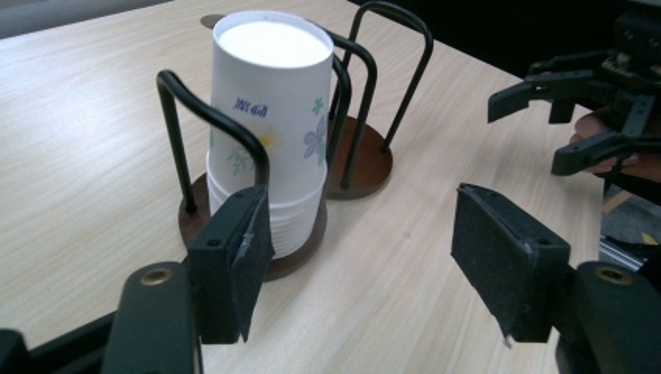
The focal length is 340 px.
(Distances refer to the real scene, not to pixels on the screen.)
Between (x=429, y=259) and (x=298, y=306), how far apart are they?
11.0cm

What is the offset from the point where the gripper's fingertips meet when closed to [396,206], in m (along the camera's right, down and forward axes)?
(0.048, 0.009, 0.181)

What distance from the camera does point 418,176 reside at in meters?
0.325

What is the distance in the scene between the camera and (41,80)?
0.318 meters

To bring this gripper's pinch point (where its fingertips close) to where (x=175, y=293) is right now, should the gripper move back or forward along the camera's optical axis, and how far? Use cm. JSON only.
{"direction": "back", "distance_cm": 5.1}

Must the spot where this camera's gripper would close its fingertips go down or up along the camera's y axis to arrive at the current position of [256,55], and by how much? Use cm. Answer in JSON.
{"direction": "up", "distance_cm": 6.2}

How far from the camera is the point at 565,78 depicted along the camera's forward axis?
279 millimetres

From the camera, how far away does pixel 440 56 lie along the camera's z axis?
1.677ft

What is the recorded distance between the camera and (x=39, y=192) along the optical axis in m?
0.240

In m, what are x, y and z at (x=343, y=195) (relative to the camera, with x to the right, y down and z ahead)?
(0.011, 0.007, 0.285)

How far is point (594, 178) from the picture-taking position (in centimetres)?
37.9

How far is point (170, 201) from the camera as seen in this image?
256 mm

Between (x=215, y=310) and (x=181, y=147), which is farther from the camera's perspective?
(x=181, y=147)

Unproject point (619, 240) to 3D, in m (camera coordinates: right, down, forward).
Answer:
(1.037, 0.193, 1.205)

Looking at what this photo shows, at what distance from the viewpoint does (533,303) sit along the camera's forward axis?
0.070m

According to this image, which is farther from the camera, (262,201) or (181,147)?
(181,147)

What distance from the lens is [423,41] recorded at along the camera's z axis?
1.764 feet

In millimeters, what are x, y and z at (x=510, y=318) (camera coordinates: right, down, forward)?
(40, 29, 74)

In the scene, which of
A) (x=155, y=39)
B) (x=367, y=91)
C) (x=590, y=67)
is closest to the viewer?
(x=367, y=91)

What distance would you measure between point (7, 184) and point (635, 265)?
156.5cm

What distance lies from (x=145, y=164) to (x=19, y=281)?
111 mm

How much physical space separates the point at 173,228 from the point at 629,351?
24.8cm

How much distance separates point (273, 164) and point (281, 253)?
79 millimetres

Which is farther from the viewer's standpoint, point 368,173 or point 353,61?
point 353,61

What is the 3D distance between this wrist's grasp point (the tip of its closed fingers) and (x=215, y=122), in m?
0.067

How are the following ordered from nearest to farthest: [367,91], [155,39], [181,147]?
[181,147], [367,91], [155,39]

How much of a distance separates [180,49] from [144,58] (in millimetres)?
44
